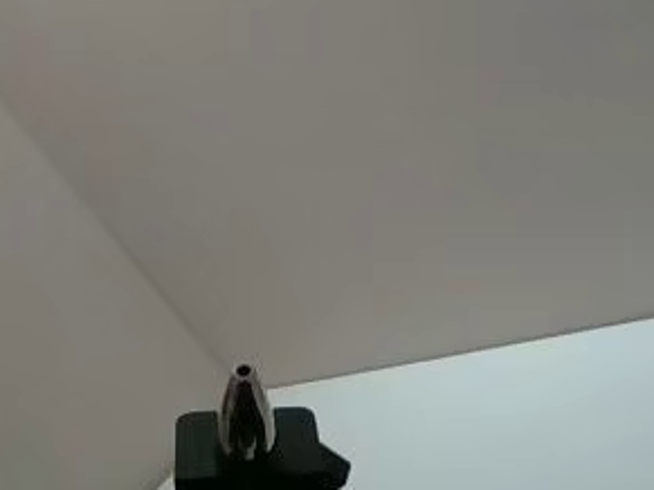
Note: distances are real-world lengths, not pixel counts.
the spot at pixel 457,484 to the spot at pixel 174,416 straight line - 39.9 centimetres.
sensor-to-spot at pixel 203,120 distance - 68.6 centimetres.
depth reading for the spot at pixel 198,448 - 16.2 centimetres.
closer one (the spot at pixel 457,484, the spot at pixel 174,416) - The spot at pixel 457,484.
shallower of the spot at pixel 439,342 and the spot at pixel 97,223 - The spot at pixel 439,342.
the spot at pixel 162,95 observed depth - 69.6 centimetres.
